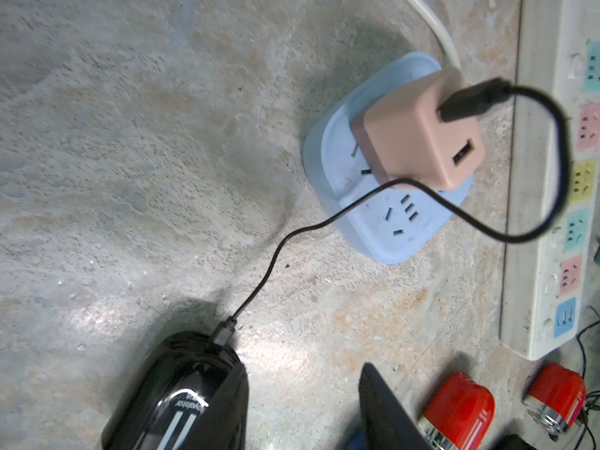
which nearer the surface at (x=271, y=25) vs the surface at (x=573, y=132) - The surface at (x=271, y=25).
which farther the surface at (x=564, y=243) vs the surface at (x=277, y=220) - The surface at (x=564, y=243).
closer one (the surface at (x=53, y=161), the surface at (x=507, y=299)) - The surface at (x=53, y=161).
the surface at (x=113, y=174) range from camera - 0.124 metres.
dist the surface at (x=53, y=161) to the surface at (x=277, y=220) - 0.109 metres.
